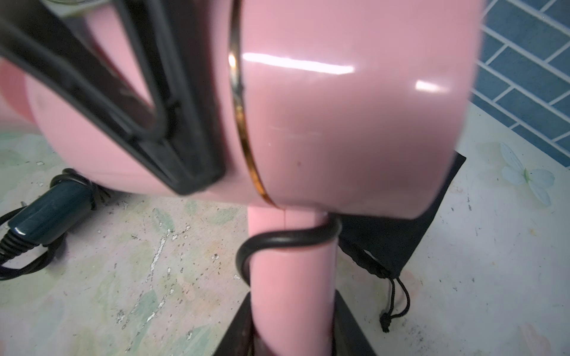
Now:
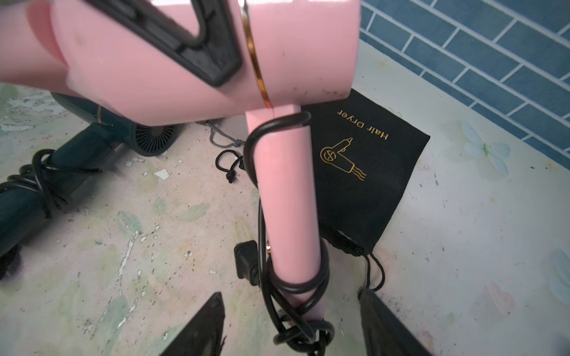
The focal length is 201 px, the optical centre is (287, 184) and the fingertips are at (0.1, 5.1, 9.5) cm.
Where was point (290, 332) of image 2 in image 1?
out of view
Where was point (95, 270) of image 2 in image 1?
[129, 263]
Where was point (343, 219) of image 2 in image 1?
[370, 238]
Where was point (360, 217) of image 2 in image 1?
[387, 238]
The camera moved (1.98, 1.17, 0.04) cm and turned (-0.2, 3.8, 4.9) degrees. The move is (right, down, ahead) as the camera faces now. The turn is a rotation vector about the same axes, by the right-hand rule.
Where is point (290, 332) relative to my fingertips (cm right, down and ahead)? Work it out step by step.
Same point in image 1: out of view, so can't triangulate
Depth ~ 13.2 cm
Right of the camera ~ 0.2 cm
Down from the camera ~ 9.1 cm
From the fingertips = (right, down, depth) - fingertips = (0.2, 9.1, 13.2) - (0.1, 5.1, 9.5) = (0.1, 4.0, 3.7) cm
Is that point where the fingertips would close? no
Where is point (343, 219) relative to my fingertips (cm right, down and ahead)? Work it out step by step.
Same point in image 1: (370, 238)
Lens distortion: small
Without the rotation = (370, 238) rotated by (0.2, -3.8, -4.9) degrees = (359, 229)
Disparity in x = 359 - 343 = 16 px
Pixels from centre = 359 - 287 = 72 px
Depth = (focal length * move right - pixels from centre * move ahead) / disparity = (201 * 1.98 - 72 * 0.04) / 16 = (397.98 - 2.88) / 16 = 395.1 / 16 = 24.7 cm
Right of the camera ~ 6.9 cm
Down from the camera ~ 4.0 cm
From the fingertips = (right, down, depth) - fingertips = (6.9, 4.0, 24.7) - (0.1, 5.1, 9.5) = (6.8, -1.1, 15.2) cm
Is that point where the fingertips would close? no
